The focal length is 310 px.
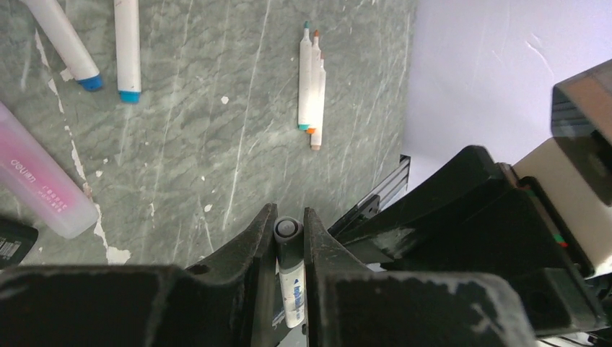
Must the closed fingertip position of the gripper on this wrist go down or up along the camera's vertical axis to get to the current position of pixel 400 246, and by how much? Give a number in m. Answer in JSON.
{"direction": "down", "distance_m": 0.025}

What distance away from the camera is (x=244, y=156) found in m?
0.30

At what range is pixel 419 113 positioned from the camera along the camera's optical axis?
70.3cm

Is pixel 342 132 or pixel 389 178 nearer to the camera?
pixel 342 132

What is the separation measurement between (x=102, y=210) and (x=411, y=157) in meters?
0.68

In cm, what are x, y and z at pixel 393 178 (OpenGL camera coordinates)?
(19.6, -0.6, -69.0)

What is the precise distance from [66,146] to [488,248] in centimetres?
23.5

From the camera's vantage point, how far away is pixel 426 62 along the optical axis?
657 mm

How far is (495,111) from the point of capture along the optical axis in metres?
0.61

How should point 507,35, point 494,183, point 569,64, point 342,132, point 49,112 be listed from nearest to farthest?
point 494,183, point 49,112, point 342,132, point 569,64, point 507,35

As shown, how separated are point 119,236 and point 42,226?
1.81 inches

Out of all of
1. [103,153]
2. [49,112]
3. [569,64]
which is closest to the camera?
[49,112]

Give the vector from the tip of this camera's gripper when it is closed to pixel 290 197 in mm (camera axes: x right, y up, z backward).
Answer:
(-12, -9, -228)

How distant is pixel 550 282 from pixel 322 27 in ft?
1.06

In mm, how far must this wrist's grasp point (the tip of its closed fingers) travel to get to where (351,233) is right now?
49

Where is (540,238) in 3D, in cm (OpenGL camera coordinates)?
(10.0, -2.7, -13.1)

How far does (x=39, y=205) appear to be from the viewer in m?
0.16

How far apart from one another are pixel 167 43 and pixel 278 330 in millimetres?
368

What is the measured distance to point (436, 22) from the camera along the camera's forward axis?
0.62 m

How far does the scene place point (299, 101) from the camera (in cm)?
34.7

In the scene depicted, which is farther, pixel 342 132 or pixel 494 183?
pixel 342 132

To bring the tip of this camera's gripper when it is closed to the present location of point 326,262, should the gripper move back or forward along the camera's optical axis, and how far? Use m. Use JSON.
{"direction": "back", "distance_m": 0.067}

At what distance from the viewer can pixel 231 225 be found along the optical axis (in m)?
0.30

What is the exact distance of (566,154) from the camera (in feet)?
0.46

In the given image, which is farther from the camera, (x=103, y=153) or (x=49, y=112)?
(x=103, y=153)

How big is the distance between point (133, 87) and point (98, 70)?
2.0 centimetres

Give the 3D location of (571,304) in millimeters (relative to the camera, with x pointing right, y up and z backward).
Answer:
(96, -47, -111)
